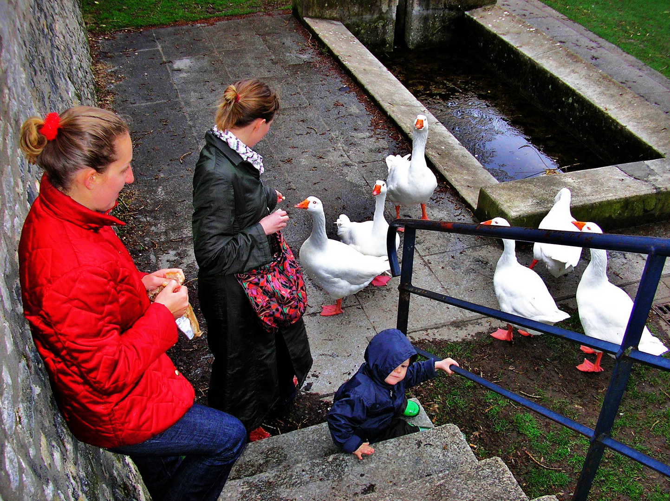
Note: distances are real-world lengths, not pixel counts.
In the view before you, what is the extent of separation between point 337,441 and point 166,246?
3.00 m

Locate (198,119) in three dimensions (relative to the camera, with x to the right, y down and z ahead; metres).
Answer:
(-1.81, -1.74, 6.95)

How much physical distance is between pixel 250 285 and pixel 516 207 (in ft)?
10.6

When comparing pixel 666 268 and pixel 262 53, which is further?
pixel 262 53

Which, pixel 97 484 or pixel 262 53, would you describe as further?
pixel 262 53

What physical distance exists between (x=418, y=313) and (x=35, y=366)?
320 cm

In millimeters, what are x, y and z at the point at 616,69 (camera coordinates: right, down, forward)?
(4784, -3075, 8930)

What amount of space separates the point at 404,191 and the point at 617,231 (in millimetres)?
2256

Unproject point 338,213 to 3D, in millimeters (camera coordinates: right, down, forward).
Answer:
(34, -389, 5535)

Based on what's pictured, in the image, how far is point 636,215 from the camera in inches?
211

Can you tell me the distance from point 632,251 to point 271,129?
5.69 m

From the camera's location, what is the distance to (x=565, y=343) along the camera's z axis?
4230mm

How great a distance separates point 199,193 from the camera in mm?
2443

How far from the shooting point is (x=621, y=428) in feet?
11.6

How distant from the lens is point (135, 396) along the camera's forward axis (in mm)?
1828

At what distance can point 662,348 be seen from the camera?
373 cm

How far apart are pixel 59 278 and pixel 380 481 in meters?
1.77

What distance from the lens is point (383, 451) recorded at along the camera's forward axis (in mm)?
2699

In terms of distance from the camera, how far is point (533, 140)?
7.79 meters

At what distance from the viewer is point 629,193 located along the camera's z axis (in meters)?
5.23

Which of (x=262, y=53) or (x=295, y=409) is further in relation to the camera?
(x=262, y=53)

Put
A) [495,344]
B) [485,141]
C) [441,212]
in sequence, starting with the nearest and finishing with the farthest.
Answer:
1. [495,344]
2. [441,212]
3. [485,141]

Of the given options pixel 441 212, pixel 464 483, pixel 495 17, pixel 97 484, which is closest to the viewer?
pixel 97 484
